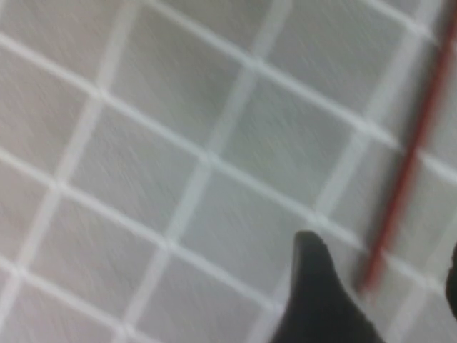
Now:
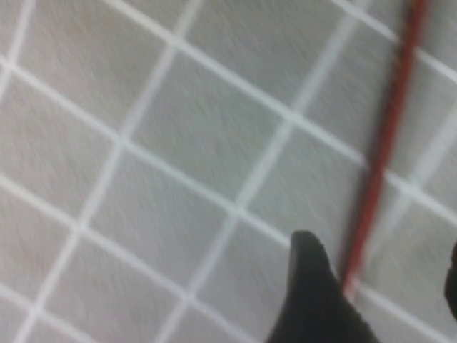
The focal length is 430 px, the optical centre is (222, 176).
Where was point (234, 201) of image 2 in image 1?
[312, 208]
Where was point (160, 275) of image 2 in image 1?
[243, 284]
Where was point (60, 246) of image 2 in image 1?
[145, 261]
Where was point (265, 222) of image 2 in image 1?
[344, 227]
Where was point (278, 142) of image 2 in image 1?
[353, 150]
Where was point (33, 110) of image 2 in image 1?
[121, 132]
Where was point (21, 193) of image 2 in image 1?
[107, 211]
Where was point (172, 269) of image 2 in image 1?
[254, 277]
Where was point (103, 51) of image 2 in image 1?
[187, 75]
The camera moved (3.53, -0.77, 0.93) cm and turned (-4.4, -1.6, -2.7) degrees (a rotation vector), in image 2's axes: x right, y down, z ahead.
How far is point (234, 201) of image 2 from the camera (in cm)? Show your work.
In image 1: (312, 208)
Lens distortion: small
Without the rotation = (312, 208) rotated by (4.4, 1.6, 2.7) degrees = (323, 180)
Parallax in x = 323 - 234 = 89 px
Pixels from centre = 323 - 222 = 101 px
Depth = (focal length * move right - pixels from centre * move ahead) / parallax = (430 * 3.53 - 101 * 0.93) / 89 = (1517.9 - 93.93) / 89 = 1423.97 / 89 = 16.0 cm
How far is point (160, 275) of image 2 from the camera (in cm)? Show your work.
In image 1: (243, 284)
Lens distortion: small
Without the rotation = (243, 284) rotated by (4.4, 1.6, 2.7) degrees = (250, 251)
Parallax in x = 250 - 160 = 90 px
Pixels from centre = 250 - 222 = 28 px
Depth = (focal length * move right - pixels from centre * move ahead) / parallax = (430 * 3.53 - 28 * 0.93) / 90 = (1517.9 - 26.04) / 90 = 1491.86 / 90 = 16.6 cm
